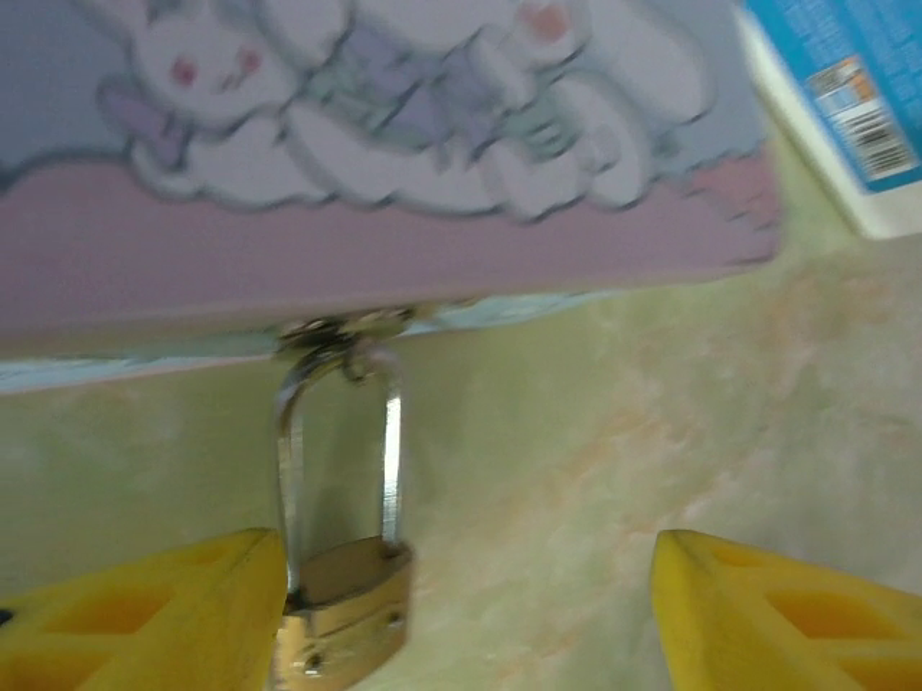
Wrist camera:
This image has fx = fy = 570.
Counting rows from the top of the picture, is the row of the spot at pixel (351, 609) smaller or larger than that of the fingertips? larger
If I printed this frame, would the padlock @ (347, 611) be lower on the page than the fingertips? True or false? true
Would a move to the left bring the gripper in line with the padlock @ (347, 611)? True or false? true
